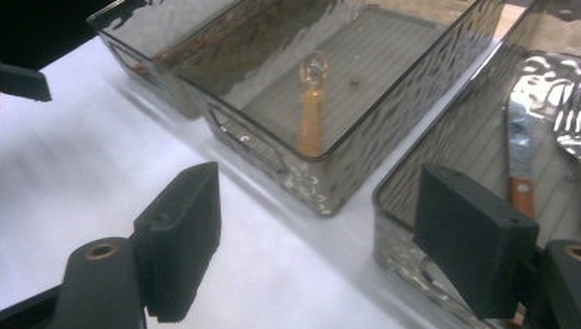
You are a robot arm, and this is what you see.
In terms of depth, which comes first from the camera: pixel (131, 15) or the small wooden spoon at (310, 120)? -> The small wooden spoon at (310, 120).
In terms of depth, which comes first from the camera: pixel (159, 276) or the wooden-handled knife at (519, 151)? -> Pixel (159, 276).
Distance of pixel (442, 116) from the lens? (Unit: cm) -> 18.2 cm.
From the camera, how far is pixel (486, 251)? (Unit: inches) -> 2.8 in.
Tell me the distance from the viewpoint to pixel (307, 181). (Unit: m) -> 0.206 m.
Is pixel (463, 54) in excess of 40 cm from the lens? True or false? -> False.
